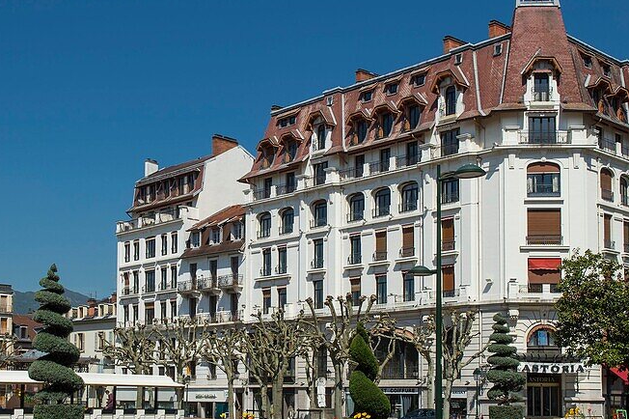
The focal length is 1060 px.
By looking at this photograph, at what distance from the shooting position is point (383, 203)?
66583mm

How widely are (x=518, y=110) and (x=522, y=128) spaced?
3.54ft

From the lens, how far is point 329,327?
220 ft

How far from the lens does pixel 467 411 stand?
59538 mm

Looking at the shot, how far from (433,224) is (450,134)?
5.43 m

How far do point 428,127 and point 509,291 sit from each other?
11.3 meters

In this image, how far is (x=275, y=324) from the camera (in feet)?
219

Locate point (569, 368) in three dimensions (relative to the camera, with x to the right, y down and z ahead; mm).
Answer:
(13861, 8641, 58154)

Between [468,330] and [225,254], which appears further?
[225,254]

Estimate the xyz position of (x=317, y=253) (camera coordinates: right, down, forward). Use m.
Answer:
(0.22, 2.90, 69.92)

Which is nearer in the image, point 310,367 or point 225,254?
point 310,367

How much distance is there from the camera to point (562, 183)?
6024 cm

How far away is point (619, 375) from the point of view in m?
58.7

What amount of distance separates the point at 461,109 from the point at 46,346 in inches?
1796

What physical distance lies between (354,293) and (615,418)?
39315mm

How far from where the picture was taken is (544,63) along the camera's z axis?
61.7 metres

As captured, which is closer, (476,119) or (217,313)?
(476,119)

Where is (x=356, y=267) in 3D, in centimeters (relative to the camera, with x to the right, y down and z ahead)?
(265, 370, 6727)

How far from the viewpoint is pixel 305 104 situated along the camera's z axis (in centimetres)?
7441

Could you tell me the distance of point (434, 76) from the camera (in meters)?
65.4

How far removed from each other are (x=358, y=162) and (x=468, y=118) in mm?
9802
